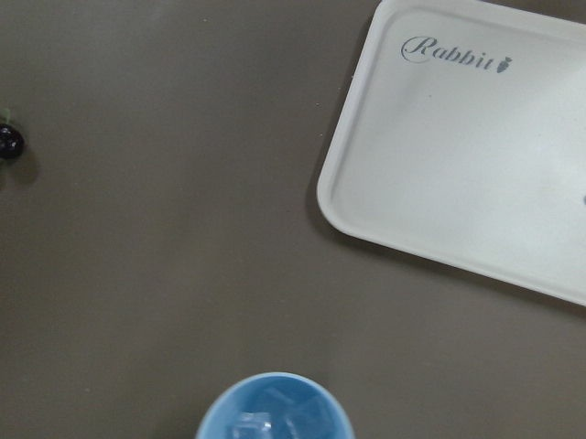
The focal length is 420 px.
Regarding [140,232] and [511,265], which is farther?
[140,232]

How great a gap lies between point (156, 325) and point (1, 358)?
113mm

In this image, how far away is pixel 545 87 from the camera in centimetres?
33.5

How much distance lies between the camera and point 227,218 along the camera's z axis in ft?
1.049

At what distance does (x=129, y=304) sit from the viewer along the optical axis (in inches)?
12.04

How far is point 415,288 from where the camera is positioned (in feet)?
0.981

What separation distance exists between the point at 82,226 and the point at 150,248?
0.187 ft

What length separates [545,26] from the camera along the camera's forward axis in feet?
1.142

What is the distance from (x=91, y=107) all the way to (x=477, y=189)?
31.6 cm

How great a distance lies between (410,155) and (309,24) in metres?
0.147

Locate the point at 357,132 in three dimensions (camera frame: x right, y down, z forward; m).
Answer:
(0.050, -0.068, 0.333)

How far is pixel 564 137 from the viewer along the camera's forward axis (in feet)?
1.060

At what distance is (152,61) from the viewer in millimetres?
361

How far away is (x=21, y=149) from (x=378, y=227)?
286 millimetres

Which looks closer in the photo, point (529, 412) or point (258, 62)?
point (529, 412)

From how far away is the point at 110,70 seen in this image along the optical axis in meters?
0.360

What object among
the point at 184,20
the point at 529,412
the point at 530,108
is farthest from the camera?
the point at 184,20

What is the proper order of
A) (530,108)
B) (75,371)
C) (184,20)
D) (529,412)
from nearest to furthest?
(529,412) → (75,371) → (530,108) → (184,20)

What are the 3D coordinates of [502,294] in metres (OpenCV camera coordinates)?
(0.145, 0.054, 0.295)

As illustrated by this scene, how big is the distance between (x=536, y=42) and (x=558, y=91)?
1.83 inches

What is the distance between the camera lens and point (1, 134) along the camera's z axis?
32.4 cm

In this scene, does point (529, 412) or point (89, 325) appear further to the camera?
point (89, 325)

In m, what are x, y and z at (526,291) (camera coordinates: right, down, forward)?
(0.162, 0.051, 0.295)
